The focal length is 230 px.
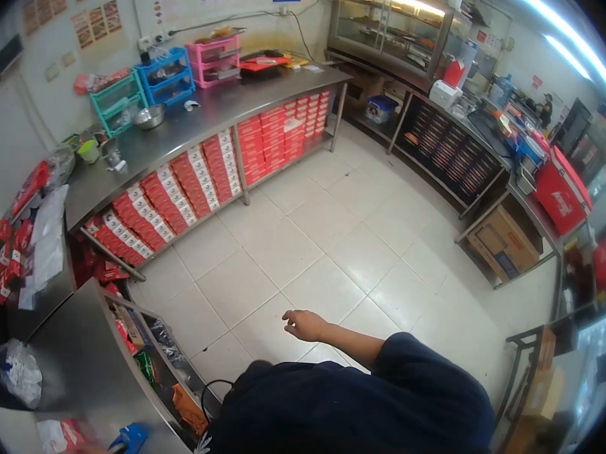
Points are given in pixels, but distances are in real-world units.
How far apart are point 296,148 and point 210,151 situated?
2.443 ft

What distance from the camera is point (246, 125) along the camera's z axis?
3.914ft

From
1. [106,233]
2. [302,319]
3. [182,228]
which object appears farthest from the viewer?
[182,228]

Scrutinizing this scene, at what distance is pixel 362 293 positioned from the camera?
147.0 centimetres

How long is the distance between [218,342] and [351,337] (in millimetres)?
1083

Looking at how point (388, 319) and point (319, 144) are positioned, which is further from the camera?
point (319, 144)

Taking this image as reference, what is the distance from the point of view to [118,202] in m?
0.841

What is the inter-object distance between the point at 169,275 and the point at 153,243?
10.59 inches

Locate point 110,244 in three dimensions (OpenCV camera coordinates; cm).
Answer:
(-101.5, 8.6, 92.7)

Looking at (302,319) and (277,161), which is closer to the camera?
(302,319)

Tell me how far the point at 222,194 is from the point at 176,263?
0.558 metres

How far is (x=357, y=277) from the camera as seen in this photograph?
59.59 inches

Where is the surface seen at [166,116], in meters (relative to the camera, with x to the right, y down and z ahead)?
(-0.734, -0.610, 1.012)

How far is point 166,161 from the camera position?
946mm

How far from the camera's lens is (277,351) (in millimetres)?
1384

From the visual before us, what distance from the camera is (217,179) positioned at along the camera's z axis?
1.298 meters

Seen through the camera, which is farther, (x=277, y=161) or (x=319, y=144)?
(x=319, y=144)

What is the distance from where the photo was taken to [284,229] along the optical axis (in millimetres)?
1631

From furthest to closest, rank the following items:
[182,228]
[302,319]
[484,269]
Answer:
1. [484,269]
2. [182,228]
3. [302,319]

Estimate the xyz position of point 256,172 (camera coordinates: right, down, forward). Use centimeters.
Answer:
(-31.7, -37.2, 154.4)

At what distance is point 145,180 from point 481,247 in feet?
7.435

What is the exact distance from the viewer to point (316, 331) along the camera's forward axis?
46.5 centimetres

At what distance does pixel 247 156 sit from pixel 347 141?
1211 mm
